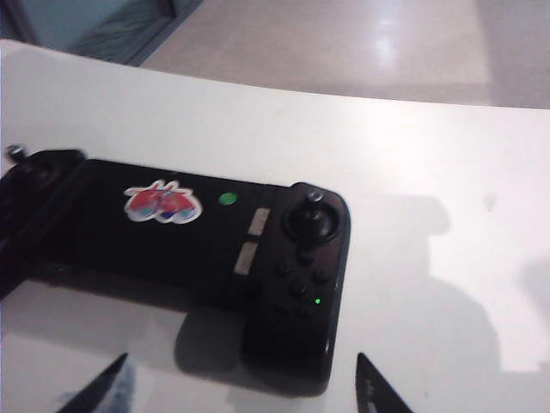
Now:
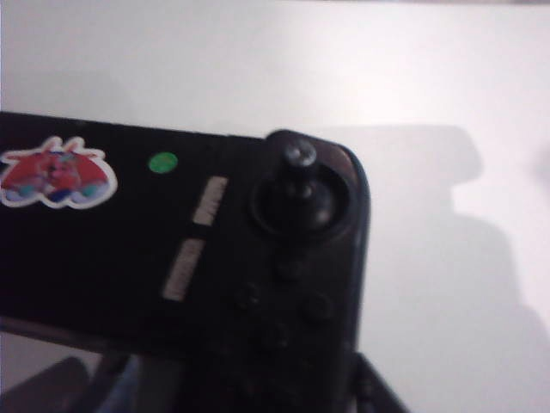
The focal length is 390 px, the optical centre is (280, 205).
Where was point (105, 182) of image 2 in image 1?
[194, 208]
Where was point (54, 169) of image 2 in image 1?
[161, 199]
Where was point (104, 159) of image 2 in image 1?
[192, 195]
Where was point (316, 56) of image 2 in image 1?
[322, 133]
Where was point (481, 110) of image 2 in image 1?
[431, 175]
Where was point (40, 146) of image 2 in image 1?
[150, 186]
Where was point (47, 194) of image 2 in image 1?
[158, 215]
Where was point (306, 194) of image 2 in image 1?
[315, 218]
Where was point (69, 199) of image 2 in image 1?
[171, 218]
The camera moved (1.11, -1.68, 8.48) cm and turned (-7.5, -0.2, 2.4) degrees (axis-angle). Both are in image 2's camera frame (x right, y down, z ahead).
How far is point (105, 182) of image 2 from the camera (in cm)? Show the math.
Same point in image 1: (194, 208)
Lens distortion: small
Without the rotation = (194, 208) rotated by (7.5, 0.2, -2.4) degrees = (194, 160)
Parallax in x = 194 − 105 = 89 px
Pixels from centre = 194 − 280 = -86 px
Depth = (focal length × move right − pixels from centre × move ahead) / parallax = (390 × 1.11 − (-86) × 8.48) / 89 = (432.9 − (-729.28)) / 89 = 1162.18 / 89 = 13.1 cm
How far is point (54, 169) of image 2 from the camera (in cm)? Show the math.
Same point in image 1: (161, 199)
Lens distortion: small
Without the rotation = (161, 199) rotated by (7.5, 0.2, -2.4) degrees = (160, 153)
Parallax in x = 160 − 54 = 106 px
Pixels from centre = 160 − 280 = -120 px
Depth = (focal length × move right − pixels from centre × move ahead) / parallax = (390 × 1.11 − (-120) × 8.48) / 106 = (432.9 − (-1017.6)) / 106 = 1450.5 / 106 = 13.7 cm
